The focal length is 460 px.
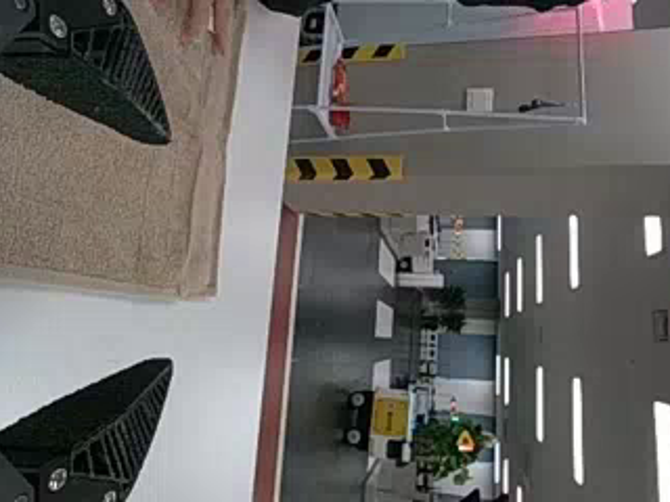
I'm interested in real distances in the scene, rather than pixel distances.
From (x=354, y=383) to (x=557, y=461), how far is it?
137.63 inches

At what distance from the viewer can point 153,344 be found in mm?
384

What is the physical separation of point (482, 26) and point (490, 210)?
101.1 cm

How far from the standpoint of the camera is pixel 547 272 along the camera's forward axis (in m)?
7.61

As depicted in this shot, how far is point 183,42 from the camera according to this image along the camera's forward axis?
40.0 centimetres

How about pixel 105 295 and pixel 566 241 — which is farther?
pixel 566 241

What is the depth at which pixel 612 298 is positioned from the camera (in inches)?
182.26

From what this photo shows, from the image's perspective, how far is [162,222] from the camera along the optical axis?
1.231ft

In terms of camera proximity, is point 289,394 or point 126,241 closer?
point 126,241

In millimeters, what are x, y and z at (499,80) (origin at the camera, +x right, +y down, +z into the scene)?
(800, -831, 2174)

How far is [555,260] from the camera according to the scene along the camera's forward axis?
22.887 feet

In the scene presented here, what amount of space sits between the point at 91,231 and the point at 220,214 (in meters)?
0.18

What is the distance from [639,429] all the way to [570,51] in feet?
11.17

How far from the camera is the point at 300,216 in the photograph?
3.24 meters

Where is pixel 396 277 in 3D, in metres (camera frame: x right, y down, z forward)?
(1.209, 0.507, 8.837)

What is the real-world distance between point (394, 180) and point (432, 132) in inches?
12.52

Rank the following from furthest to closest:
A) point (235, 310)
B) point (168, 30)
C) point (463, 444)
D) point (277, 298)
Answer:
point (463, 444) → point (277, 298) → point (235, 310) → point (168, 30)

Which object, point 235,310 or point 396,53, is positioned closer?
point 235,310

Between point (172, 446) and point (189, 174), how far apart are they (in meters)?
0.25

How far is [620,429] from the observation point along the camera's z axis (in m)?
4.26

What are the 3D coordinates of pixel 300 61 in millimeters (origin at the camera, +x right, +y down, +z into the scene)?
(-185, -1025, 2451)

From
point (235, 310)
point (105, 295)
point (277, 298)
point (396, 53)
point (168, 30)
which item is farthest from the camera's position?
point (277, 298)

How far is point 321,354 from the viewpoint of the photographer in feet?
12.74
